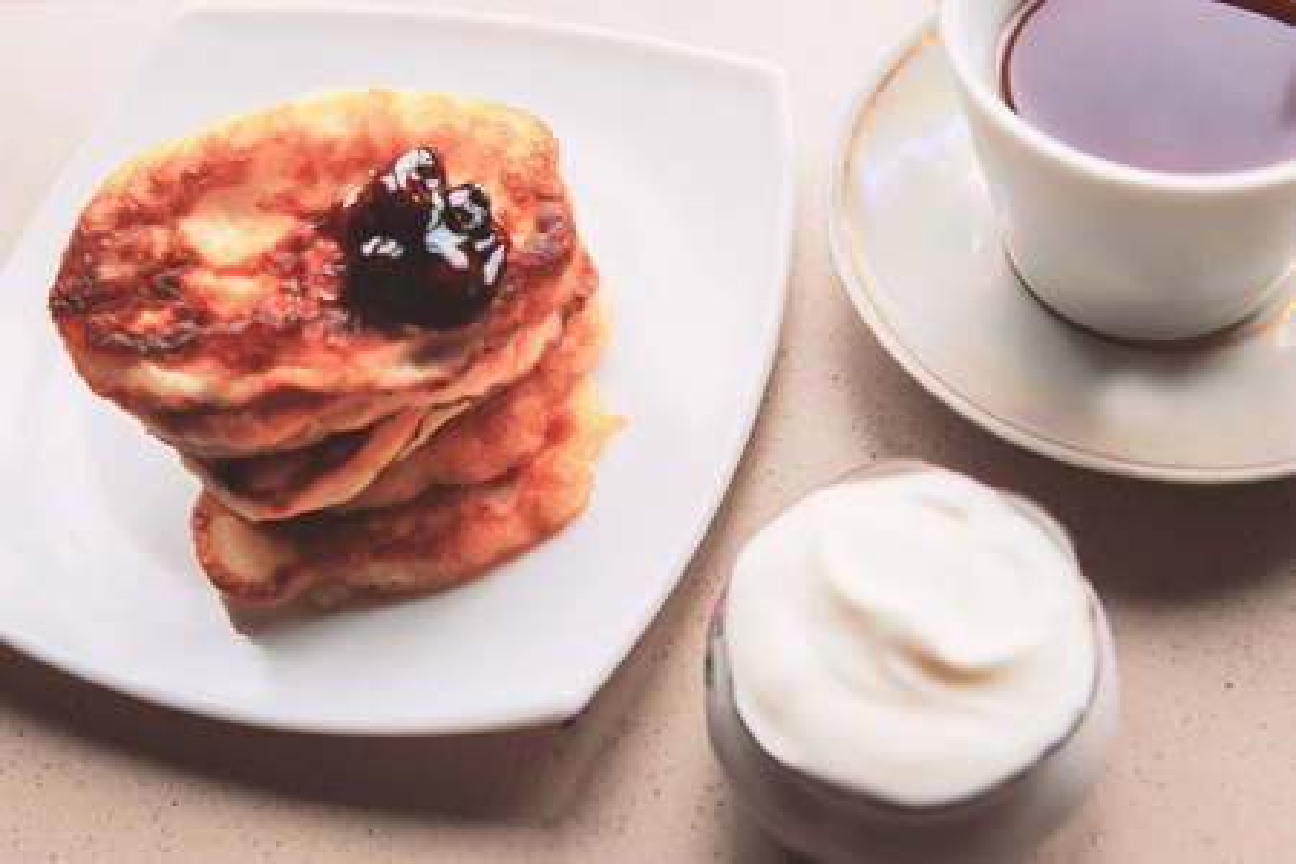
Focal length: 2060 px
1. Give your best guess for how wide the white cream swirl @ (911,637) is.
63 millimeters
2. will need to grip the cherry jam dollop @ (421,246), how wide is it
34 millimeters
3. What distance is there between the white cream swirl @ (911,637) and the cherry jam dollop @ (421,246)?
127 millimeters
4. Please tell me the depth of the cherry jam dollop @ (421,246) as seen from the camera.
402 millimeters
